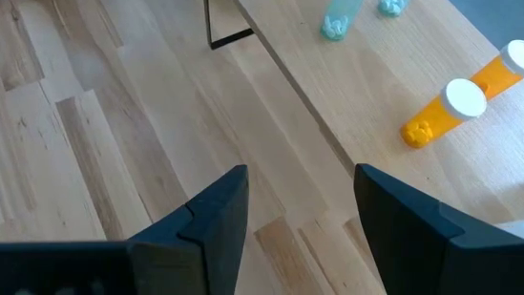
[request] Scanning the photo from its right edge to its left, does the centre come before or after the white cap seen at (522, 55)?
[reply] after
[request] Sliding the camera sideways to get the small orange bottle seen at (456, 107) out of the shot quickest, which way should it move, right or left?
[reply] left
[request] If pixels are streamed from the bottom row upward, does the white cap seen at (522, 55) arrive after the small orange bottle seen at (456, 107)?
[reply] yes
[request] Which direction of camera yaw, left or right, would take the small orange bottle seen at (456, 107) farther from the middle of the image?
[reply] left
